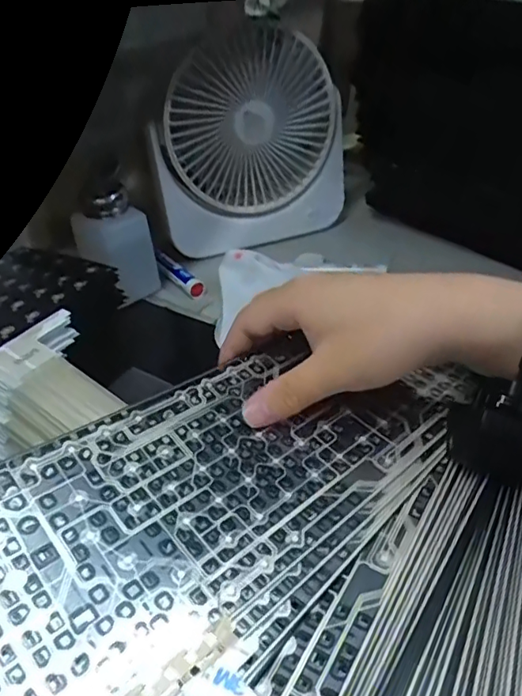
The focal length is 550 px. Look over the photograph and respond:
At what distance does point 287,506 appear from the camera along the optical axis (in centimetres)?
26.4

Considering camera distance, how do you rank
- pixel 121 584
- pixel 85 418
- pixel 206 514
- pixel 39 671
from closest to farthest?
pixel 39 671
pixel 121 584
pixel 206 514
pixel 85 418

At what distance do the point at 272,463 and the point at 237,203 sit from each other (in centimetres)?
33.7

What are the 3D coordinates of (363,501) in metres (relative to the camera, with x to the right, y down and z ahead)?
(0.050, 0.075, 0.268)

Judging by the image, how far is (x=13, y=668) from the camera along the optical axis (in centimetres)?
19.9

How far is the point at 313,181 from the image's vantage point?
56.3 cm

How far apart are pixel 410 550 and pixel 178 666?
113mm

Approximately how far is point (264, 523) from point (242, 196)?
0.370m

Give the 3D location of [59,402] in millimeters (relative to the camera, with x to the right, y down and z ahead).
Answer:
(-108, 29, 294)

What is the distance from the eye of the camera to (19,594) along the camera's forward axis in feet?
0.715

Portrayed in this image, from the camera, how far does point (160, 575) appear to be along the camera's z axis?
23.2cm

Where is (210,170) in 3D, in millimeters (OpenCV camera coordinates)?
(-50, -177, 547)

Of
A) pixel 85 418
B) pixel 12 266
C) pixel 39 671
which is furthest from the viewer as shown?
pixel 12 266

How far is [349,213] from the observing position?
0.603m

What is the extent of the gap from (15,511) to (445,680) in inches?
7.66

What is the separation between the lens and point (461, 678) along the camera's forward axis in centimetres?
22.6

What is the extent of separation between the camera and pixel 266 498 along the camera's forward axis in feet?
0.875

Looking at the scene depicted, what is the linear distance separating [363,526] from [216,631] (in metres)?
0.082

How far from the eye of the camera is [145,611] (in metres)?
0.221

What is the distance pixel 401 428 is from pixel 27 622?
20.4 cm

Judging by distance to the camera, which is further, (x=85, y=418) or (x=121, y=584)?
(x=85, y=418)

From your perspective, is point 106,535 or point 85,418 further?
point 85,418

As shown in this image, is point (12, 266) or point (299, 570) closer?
point (299, 570)
